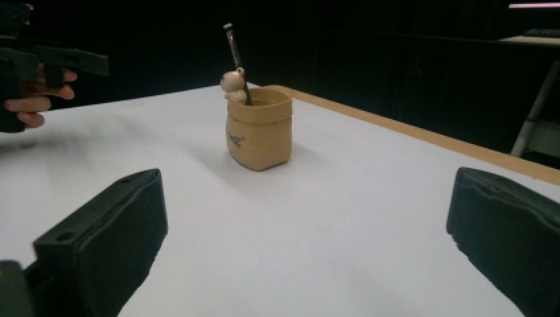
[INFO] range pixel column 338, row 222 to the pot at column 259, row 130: 126 mm
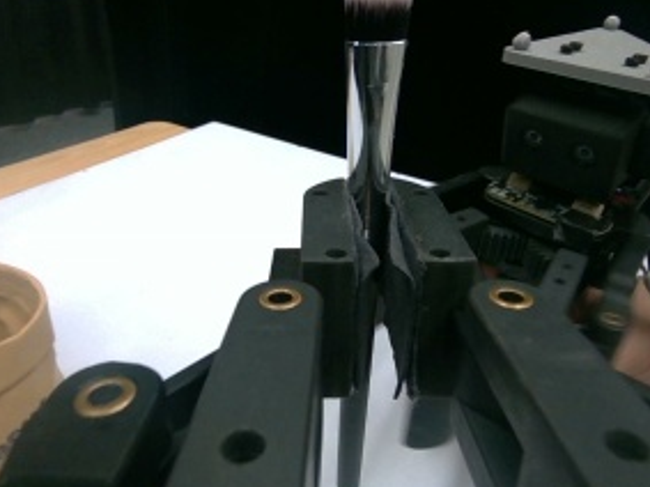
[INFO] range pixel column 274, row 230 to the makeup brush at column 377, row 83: 340 mm
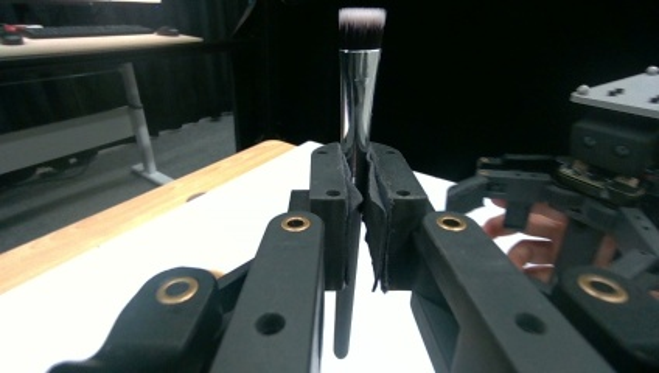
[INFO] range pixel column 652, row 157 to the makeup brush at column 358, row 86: 217 mm
